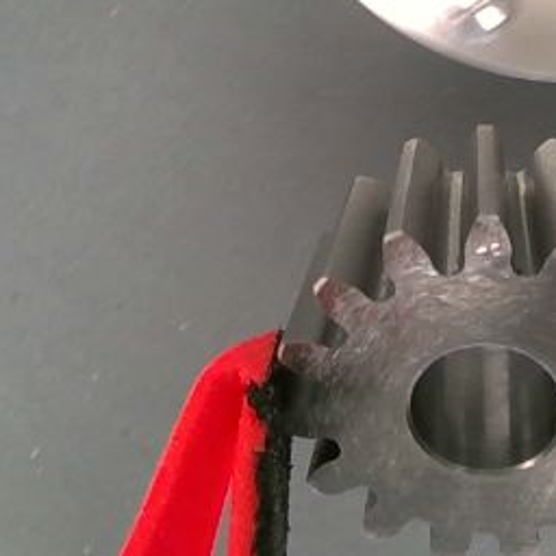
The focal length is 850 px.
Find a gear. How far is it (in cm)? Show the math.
Location: (487, 383)
Edges: (427, 147), (538, 535)
Size in the image = sqrt((538 - 427)^2 + (535 - 147)^2) = 404 px
Real size: about 4.3 cm
Distance from the camera = focal length * real size / size in the image = 850 * 4.3 / 404 = 9.0 cm
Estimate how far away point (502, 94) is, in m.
0.18
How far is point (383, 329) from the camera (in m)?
0.08
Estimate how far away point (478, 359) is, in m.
0.09
